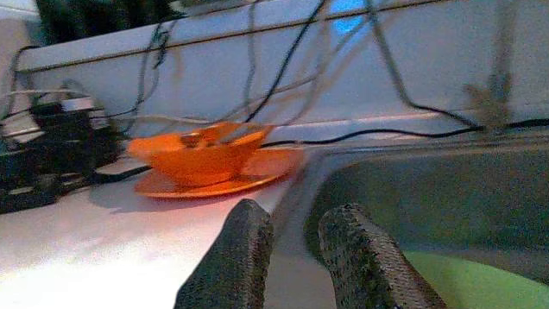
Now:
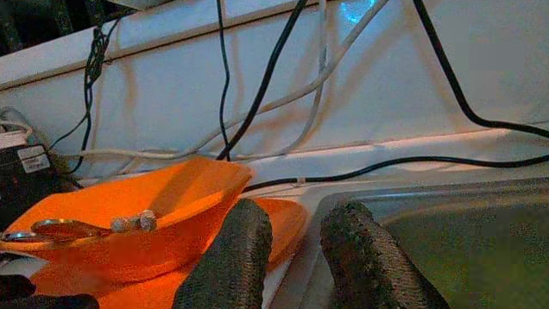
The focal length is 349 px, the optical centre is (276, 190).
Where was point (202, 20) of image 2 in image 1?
[238, 25]
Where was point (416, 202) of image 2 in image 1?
[374, 154]
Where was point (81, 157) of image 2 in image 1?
[133, 120]
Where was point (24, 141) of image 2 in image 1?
[92, 106]
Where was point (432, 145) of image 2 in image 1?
[389, 121]
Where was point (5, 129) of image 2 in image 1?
[70, 96]
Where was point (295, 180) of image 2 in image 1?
[296, 142]
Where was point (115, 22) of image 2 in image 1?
[173, 22]
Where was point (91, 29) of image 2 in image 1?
[154, 26]
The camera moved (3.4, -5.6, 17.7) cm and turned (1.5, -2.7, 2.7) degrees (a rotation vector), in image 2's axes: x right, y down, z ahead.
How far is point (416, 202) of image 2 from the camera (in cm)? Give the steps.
In image 1: (374, 154)
Lens distortion: small
Without the rotation = (374, 154) rotated by (-1.5, 2.7, -2.7) degrees = (390, 158)
Disparity in y = 158 - 202 = -44 px
Pixels from centre = 158 - 190 = -32 px
Depth = (focal length * move down - pixels from centre * move ahead) / disparity = (349 * (-5.6) - (-32) * 17.7) / (-44) = (-1954.4 - (-566.4)) / (-44) = -1388 / (-44) = 31.5 cm
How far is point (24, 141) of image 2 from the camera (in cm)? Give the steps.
In image 1: (92, 106)
Lens distortion: small
Without the rotation = (92, 106) rotated by (-1.5, 2.7, -2.7) degrees = (110, 126)
Disparity in x = 110 - 24 = 86 px
Pixels from centre = 110 - 276 = -166 px
Depth = (focal length * move right - pixels from centre * move ahead) / disparity = (349 * 3.4 - (-166) * 17.7) / 86 = (1186.6 - (-2938.2)) / 86 = 4124.8 / 86 = 48.0 cm
